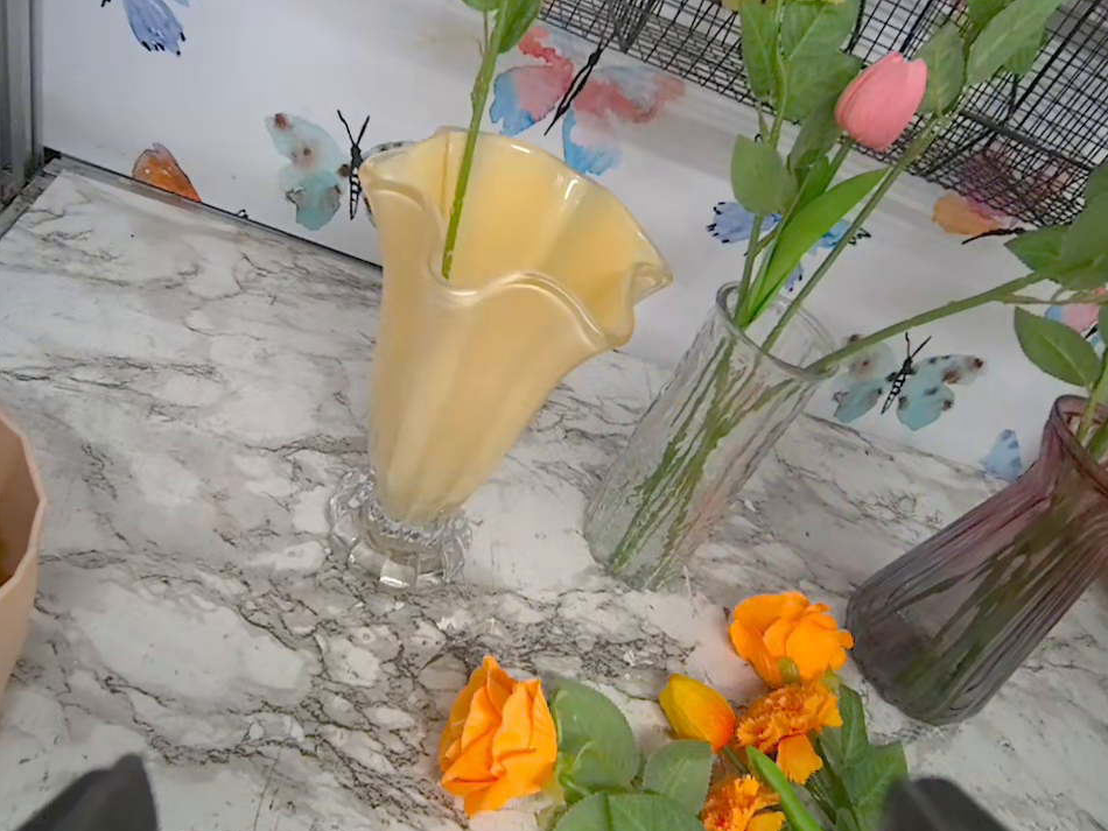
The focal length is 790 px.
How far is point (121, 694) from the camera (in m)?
0.37
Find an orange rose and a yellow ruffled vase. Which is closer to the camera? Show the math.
Orange rose: at (497, 748), depth ≈ 37.3 cm
Yellow ruffled vase: at (482, 340), depth ≈ 33.2 cm
Comparison: 33.2 < 37.3
Answer: yellow ruffled vase
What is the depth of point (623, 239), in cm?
38.9
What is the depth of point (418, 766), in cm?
39.6
